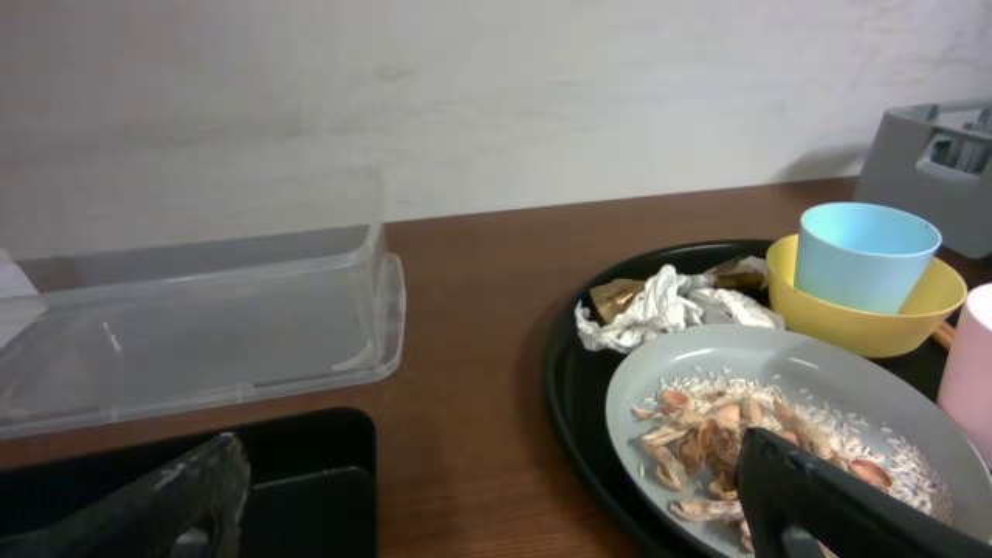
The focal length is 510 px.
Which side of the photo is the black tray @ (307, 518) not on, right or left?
right
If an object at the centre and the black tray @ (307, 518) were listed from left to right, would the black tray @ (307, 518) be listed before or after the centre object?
before
